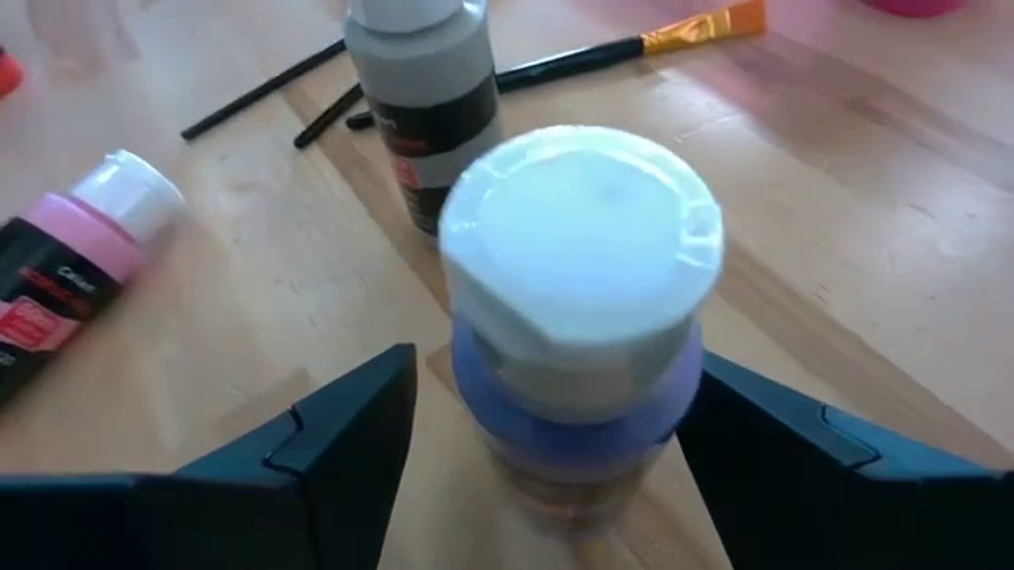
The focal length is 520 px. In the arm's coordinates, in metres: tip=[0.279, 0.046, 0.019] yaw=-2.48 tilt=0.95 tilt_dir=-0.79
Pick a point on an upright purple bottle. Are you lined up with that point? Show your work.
Upright purple bottle: at (579, 339)
Going straight down, the gripper lands at: (554, 367)
Gap right in the image ≈ 0.005 m
Gap up in the image ≈ -0.021 m, after correcting for the viewing angle (in raw pixels, the point is above the landing spot)
Image right, in the arm's axes = (cos(yaw), sin(yaw)) = (cos(-2.48), sin(-2.48)) = (-0.789, -0.614)
Image up, in the arm's axes = (-sin(yaw), cos(yaw)) = (0.614, -0.789)
Move = gap right × image right + gap up × image up = 0.005 × (-0.789, -0.614) + (-0.021) × (0.614, -0.789) = (-0.017, 0.013) m
New position = tip + move = (0.279, 0.046) + (-0.017, 0.013) = (0.262, 0.059) m
Distance to move = √((-0.017)² + 0.013²) = 0.021 m
Lined up (within 0.02 m)? 0.021 ≥ 0.02, so no
